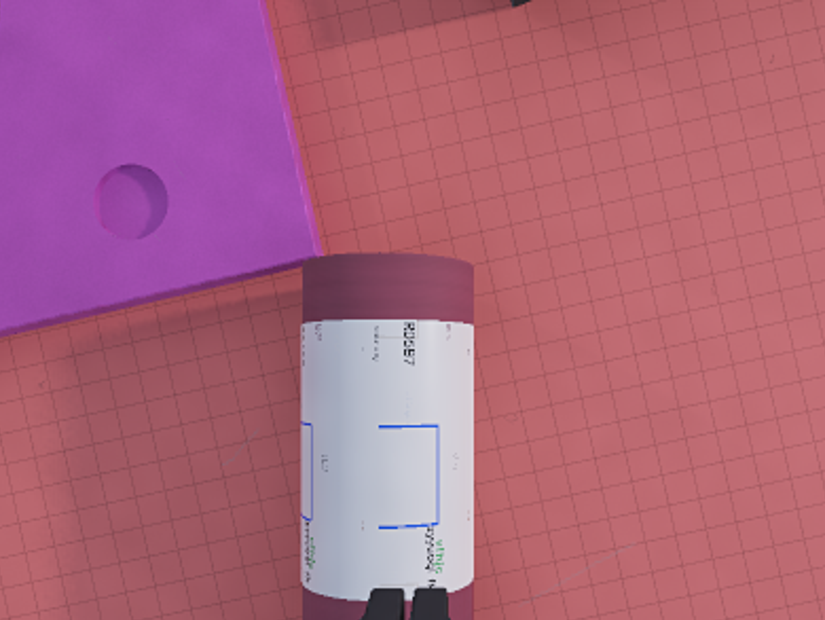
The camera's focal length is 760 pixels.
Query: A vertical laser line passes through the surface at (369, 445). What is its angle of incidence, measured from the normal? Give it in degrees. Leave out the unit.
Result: 5
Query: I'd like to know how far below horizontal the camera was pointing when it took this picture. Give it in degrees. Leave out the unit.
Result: 82
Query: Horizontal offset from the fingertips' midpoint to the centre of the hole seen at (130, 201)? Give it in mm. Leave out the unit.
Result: 124
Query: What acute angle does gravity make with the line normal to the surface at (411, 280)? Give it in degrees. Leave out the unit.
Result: 21
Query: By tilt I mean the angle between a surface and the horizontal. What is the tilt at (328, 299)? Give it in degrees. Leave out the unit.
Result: 34
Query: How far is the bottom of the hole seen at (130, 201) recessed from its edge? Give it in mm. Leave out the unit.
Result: 3
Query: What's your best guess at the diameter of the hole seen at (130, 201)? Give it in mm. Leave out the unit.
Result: 20
